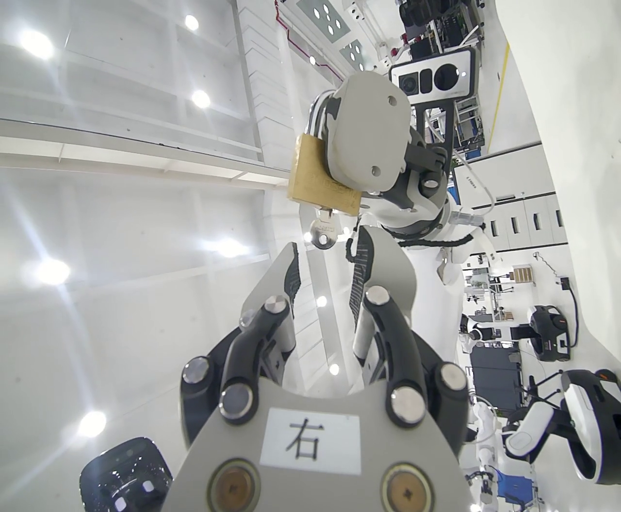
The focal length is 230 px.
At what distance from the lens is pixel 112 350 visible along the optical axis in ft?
11.091

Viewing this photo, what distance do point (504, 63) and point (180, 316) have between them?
242.53 inches

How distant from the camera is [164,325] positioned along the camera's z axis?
385.7 centimetres

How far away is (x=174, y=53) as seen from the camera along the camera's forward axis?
4356 millimetres

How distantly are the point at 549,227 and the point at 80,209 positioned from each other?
17.659 ft

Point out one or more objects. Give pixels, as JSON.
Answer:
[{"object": "key", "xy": [324, 231]}, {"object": "lock", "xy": [319, 177]}]

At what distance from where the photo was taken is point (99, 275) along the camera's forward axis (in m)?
3.349

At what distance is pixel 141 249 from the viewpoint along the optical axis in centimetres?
370.2

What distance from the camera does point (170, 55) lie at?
4328 millimetres

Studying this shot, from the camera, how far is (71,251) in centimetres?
314.2

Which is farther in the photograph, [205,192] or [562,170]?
[205,192]

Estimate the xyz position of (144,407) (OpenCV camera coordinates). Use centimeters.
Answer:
(-278.0, 278.4, 355.2)

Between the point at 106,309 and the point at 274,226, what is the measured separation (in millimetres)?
3178

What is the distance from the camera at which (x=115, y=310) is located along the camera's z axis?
11.312 ft

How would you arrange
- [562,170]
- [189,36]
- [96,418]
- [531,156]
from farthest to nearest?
[189,36], [96,418], [531,156], [562,170]

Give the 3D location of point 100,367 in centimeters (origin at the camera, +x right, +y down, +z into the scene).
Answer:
(-326.9, 196.5, 326.2)

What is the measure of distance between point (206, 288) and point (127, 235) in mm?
1574

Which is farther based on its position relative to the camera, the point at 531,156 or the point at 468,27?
the point at 468,27
